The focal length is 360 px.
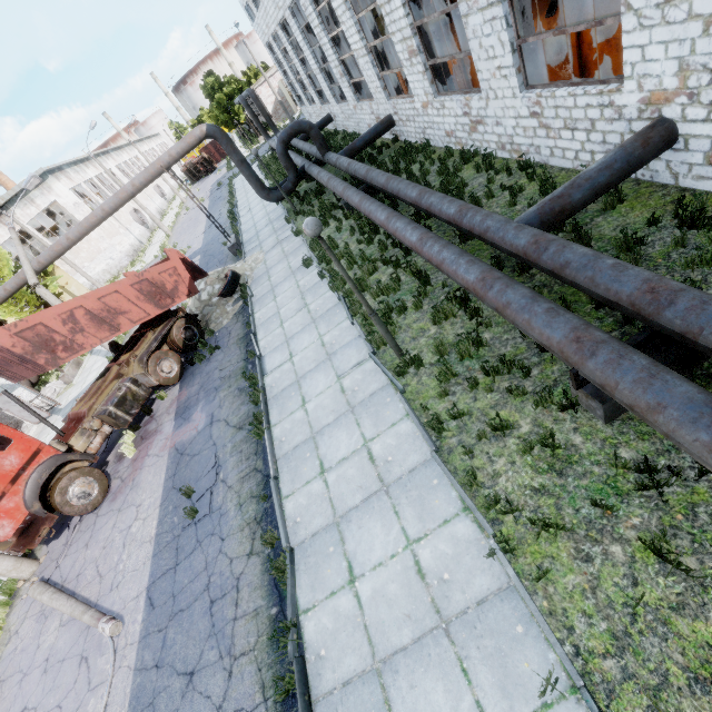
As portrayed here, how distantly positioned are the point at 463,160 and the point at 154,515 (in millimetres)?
13802

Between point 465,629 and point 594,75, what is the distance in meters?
13.7

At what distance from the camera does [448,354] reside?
7.05m

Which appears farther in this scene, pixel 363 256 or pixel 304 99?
pixel 304 99

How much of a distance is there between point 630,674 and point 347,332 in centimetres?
754

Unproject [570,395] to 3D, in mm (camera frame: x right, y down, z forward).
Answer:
(3193, 589, 5309)

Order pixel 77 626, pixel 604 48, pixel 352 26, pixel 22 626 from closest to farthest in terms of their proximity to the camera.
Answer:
pixel 77 626 → pixel 22 626 → pixel 604 48 → pixel 352 26

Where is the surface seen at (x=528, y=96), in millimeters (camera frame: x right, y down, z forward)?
(4172, -6265, 8586)

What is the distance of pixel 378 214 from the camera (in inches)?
392

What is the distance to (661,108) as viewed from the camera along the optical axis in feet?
20.2

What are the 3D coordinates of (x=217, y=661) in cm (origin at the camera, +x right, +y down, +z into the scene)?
(-215, 474, 552)

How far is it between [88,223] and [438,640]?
20745 millimetres

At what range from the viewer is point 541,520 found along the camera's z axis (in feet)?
14.0

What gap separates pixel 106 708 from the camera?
6008 millimetres

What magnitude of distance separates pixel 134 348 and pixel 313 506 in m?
9.53

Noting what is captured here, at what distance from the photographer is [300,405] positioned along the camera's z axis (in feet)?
27.6

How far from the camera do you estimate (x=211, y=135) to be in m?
16.3

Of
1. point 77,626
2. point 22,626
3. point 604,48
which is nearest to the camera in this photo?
point 77,626

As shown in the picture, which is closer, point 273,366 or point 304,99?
point 273,366

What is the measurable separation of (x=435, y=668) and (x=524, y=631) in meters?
1.12

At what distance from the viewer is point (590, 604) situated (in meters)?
3.80

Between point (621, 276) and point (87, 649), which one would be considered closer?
point (621, 276)

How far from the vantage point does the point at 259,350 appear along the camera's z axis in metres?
11.1
